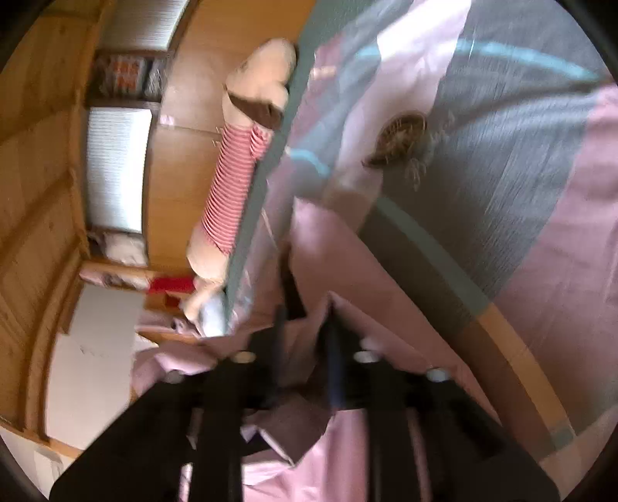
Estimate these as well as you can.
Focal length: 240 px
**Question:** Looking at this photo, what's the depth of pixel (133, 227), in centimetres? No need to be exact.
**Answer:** 111 cm.

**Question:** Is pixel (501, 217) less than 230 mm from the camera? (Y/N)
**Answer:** Y.

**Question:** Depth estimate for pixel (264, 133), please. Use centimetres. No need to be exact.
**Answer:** 67 cm.

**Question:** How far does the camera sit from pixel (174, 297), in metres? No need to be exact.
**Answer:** 1.19 m.

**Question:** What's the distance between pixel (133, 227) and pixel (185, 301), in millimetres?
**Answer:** 532 mm.

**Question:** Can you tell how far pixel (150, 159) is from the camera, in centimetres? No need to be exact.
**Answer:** 88 cm.

